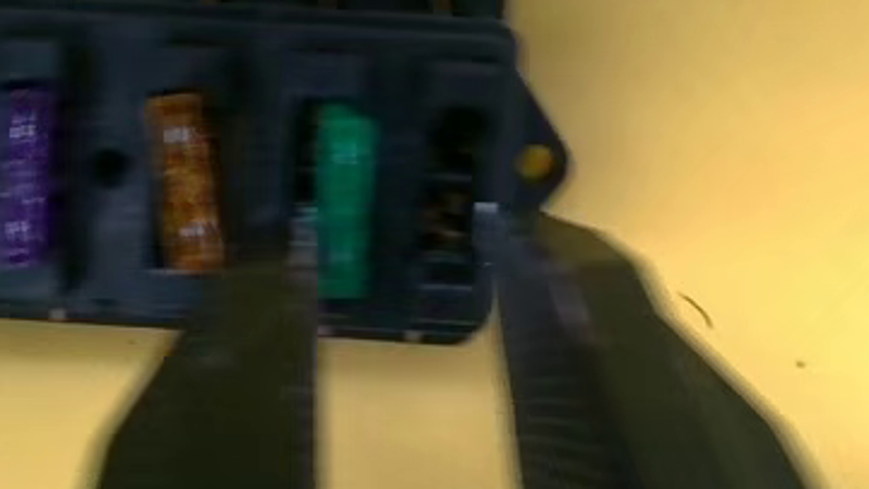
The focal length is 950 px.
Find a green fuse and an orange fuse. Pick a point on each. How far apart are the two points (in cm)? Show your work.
Green fuse: pixel (347, 138), depth ≈ 11.1 cm
Orange fuse: pixel (181, 138), depth ≈ 11.2 cm
Gap across the image ≈ 2.0 cm
Depth gap = 11.2 - 11.1 = 0.1 cm
Distance = √(gap across the image² + depth gap²) = √(2.0² + 0.1²) = 2.0 cm
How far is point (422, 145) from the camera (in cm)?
11.3
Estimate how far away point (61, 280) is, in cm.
11.6
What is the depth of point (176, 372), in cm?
7.1
